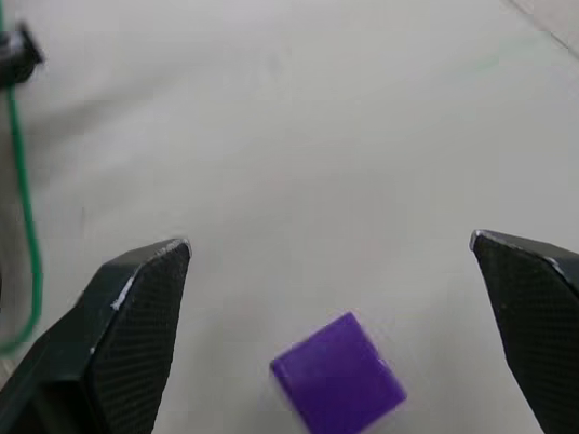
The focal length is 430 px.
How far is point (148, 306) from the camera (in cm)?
7.5
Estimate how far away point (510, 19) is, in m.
0.230
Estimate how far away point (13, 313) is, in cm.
13.1
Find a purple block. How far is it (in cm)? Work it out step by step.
Position in the image: (333, 375)
Edges: (308, 338), (366, 426)
Size in the image = sqrt((366 - 308)**2 + (426 - 338)**2) = 105 px
Real size ~ 2.4 cm
Distance = focal length * real size / size in the image = 430 * 2.4 / 105 = 9.8 cm
